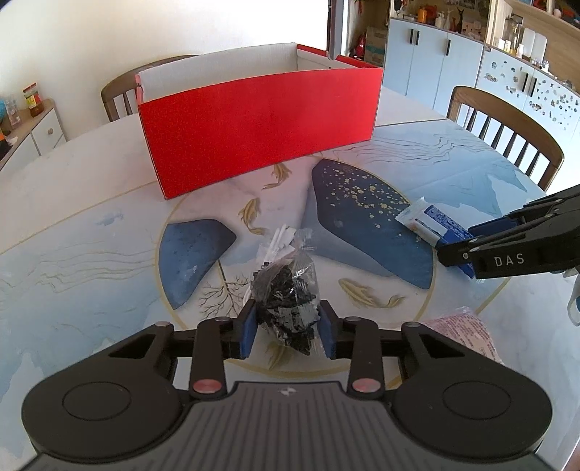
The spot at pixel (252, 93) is 3.6 inches above the work surface.
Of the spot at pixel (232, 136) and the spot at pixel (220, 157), the spot at pixel (220, 157) is lower.
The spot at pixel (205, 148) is 1.8 inches above the work surface.
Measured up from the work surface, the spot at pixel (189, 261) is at 0.0 inches.
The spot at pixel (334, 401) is 4.1 inches above the work surface.
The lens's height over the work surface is 6.6 inches.
